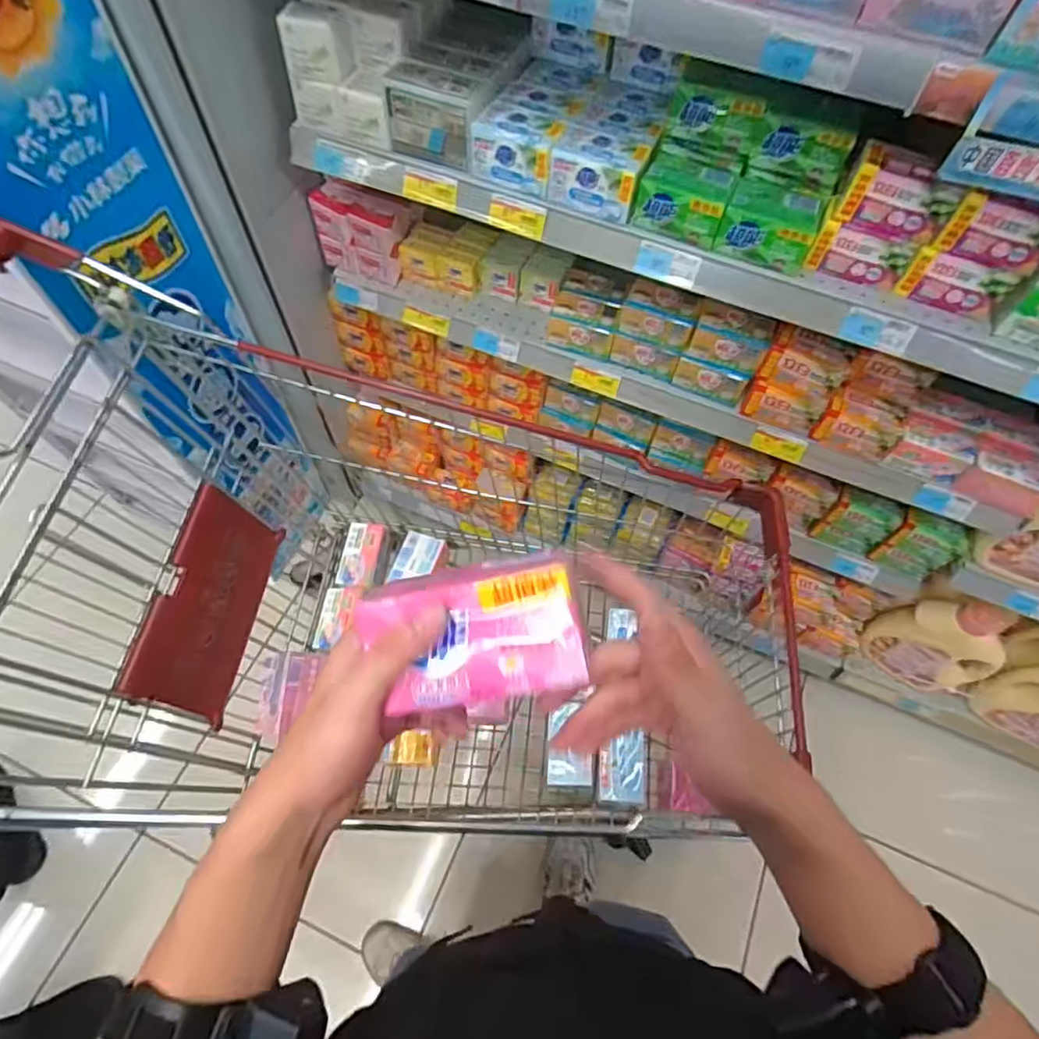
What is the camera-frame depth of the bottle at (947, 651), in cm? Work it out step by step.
Edge pixels: (858, 642), (1006, 651)
Actual span across the line of sight ≈ 27.4 cm
Apparent span = sqrt((1006 - 858)^2 + (651 - 642)^2) = 148 px
Focal length ≈ 610 px
Depth = focal length * actual span / apparent span = 610 * 27.4 / 148 = 112.9 cm
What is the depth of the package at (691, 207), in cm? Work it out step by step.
Edge pixels: (638, 185), (724, 214)
Actual span across the line of sight ≈ 11.1 cm
Apparent span = sqrt((724 - 638)^2 + (214 - 185)^2) = 91 px
Depth = focal length * actual span / apparent span = 610 * 11.1 / 91 = 74.4 cm
